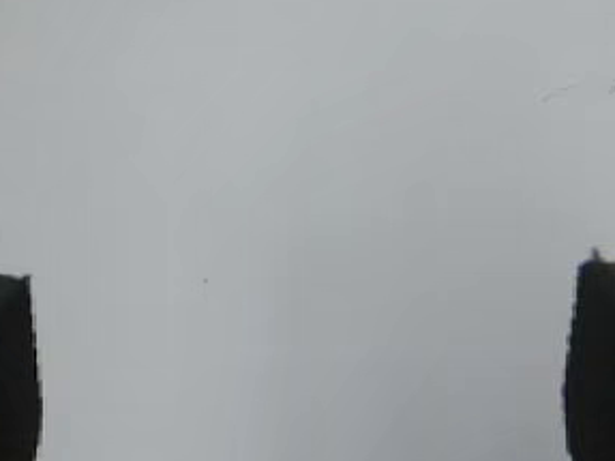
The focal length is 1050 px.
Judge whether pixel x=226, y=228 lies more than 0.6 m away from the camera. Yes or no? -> No
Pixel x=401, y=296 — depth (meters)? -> 0.348 m
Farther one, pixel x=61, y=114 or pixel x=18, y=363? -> Pixel x=61, y=114
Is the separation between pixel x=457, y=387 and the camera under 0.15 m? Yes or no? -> No
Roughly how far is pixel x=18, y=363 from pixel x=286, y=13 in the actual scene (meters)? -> 0.314 m
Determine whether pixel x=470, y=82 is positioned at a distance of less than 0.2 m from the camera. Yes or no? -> No
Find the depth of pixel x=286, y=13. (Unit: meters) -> 0.412 m
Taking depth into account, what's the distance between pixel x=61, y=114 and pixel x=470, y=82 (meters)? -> 0.154 m
